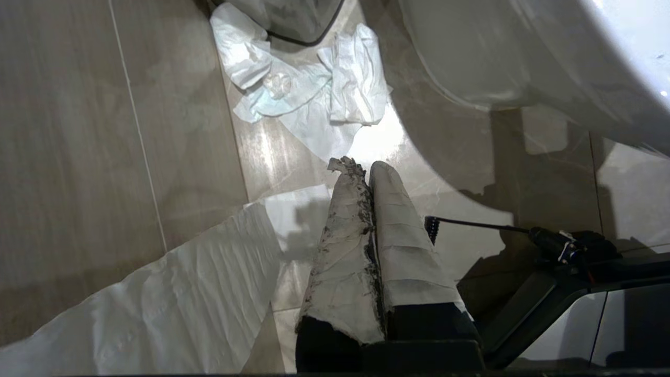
How far from the camera would you say the surface at [322, 159] is? [centimetres] Digits only.
Answer: 68.7
need distance the surface at [408, 143] to the surface at [322, 159]
[centimetres] Digits only.
Answer: 17.5
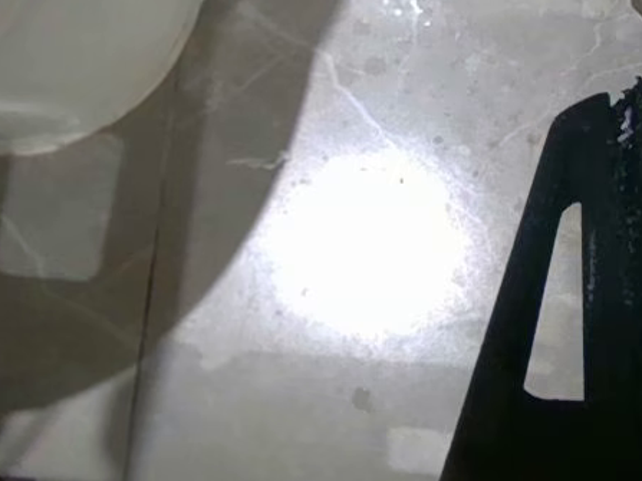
How far from the camera would you say the floor tiles located at [293, 88] is? [centimetres] Digits only.
Answer: 68.9
need distance the floor tiles located at [293, 88] to the surface at [68, 253]
[centimetres] Digits only.
Answer: 19.4
